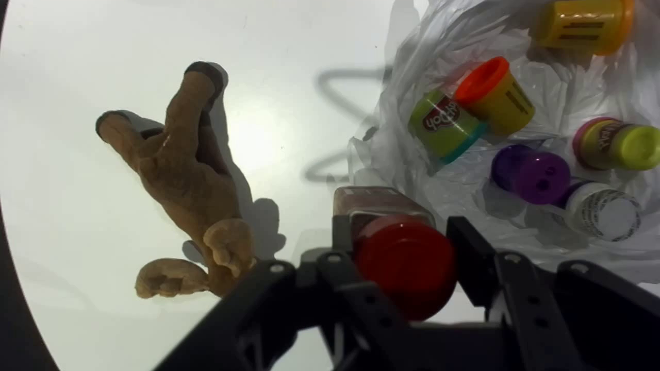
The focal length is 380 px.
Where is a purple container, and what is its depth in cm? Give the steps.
Pixel: (530, 171)
Opposite edges: (492, 164), (568, 186)
Span in pixels = √((568 - 492)² + (186 - 164)²) = 79 px
Actual span ≈ 6.7 cm
Distance = focal length × actual span / span in pixels = 380 × 6.7 / 79 = 32.2 cm
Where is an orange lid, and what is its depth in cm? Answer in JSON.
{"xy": [482, 80], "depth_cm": 32.4}
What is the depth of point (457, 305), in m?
0.40
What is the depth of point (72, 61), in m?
0.36
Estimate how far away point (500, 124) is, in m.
0.33
